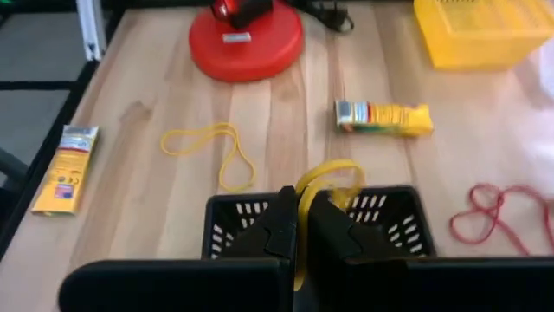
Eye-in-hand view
What is the maximum extent of the small yellow box seen at x=58, y=198? A rough figure will do. Say it as you would aloud. four inches
Guess how far the small yellow box seen at x=58, y=198 is from the lens. A rough figure will do. Say it as you would aloud. ten inches
Would the small yellow box seen at x=58, y=198 go between two walls 0.55 inches apart? no
